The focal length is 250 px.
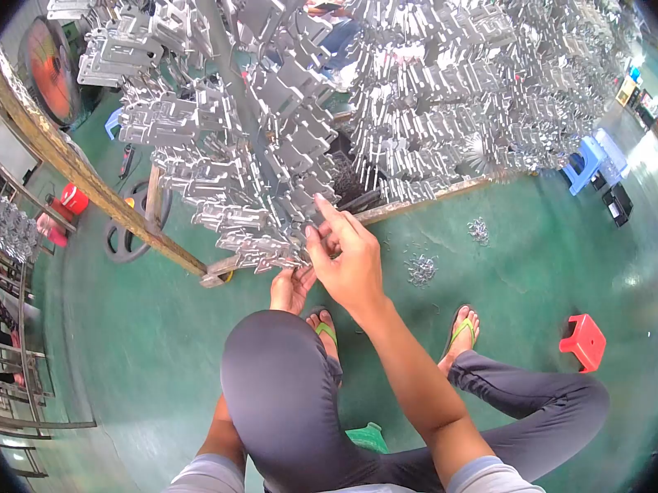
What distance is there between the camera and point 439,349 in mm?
695

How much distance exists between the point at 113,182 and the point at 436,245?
5.656 feet

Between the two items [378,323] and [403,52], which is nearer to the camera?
[378,323]

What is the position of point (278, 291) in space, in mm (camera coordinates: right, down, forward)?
(-102, 90, 497)

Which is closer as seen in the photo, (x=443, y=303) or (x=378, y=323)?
(x=378, y=323)

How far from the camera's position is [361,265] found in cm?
28.8

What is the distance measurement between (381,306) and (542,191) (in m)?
1.235

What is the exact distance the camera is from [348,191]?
91.8 centimetres

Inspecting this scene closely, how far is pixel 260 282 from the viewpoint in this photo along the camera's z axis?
0.839 metres

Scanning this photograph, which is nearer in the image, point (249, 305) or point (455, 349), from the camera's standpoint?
point (455, 349)

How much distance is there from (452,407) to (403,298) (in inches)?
19.62

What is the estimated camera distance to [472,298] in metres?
0.742

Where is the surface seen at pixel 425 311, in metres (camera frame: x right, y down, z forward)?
(0.305, 0.206, 0.746)

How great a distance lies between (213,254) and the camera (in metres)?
0.964

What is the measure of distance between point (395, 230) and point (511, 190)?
2.071ft

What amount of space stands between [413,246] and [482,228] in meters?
0.311

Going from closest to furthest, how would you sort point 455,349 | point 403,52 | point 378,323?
point 378,323, point 403,52, point 455,349

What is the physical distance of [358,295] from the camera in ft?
0.982

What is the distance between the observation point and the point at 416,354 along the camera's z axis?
0.306 meters

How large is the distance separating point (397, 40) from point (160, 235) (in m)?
0.629

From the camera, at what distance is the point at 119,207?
0.336 m

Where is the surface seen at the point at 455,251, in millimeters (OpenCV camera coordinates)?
(451, 18, 821)

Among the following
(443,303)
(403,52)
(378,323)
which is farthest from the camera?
(443,303)
